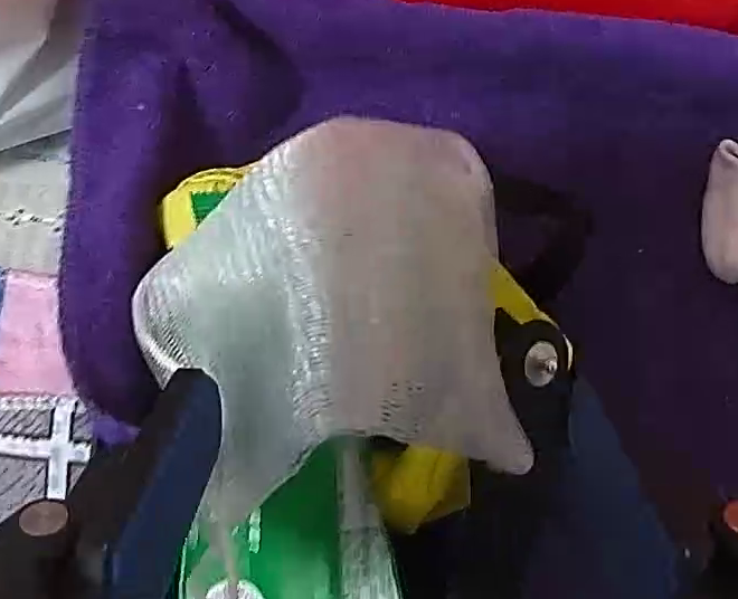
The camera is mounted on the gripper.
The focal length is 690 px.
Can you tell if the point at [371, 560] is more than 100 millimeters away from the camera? yes
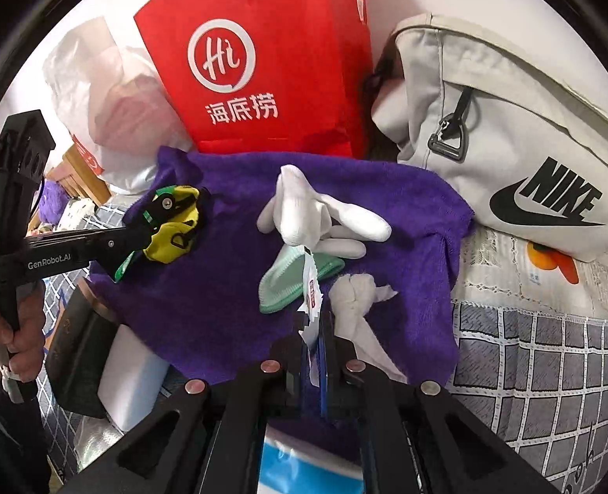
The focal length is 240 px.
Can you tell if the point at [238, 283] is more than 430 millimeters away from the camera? no
